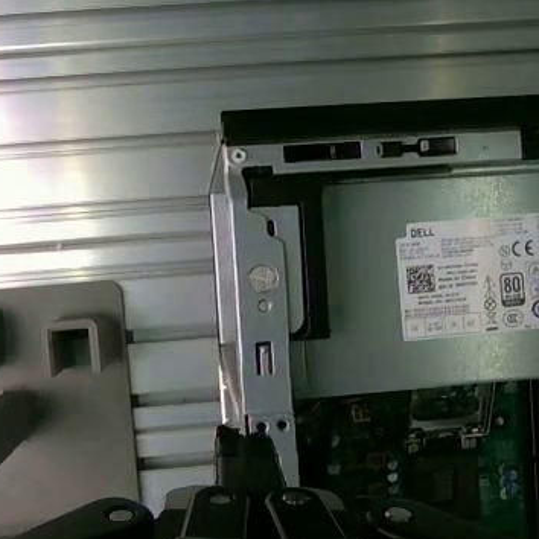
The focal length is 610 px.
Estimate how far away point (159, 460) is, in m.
0.373
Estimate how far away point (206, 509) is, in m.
0.111
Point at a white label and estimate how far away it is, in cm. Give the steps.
Position in the image: (521, 271)
Endpoints: (496, 219), (505, 331)
Size in pixels = √((505 − 496)² + (331 − 219)²) = 112 px
Physical size ≈ 4.1 cm
Depth = focal length × physical size / size in pixels = 610 × 4.1 / 112 = 22.3 cm
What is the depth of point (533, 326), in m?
0.220
